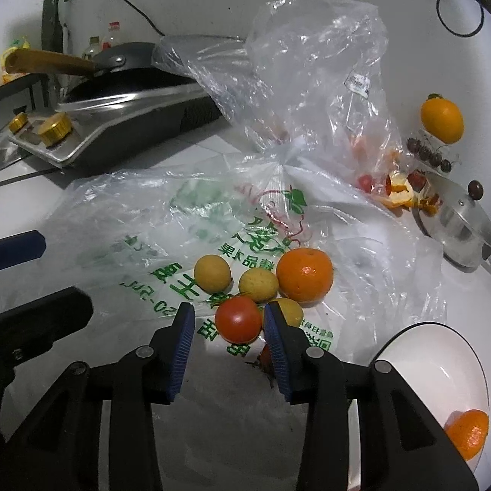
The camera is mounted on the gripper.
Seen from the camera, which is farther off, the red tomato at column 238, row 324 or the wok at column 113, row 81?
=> wok
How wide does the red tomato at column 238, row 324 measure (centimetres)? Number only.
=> 2.8
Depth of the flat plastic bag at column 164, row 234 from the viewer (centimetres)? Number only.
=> 19.0
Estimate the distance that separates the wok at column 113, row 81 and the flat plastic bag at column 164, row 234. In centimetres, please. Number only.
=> 30.7
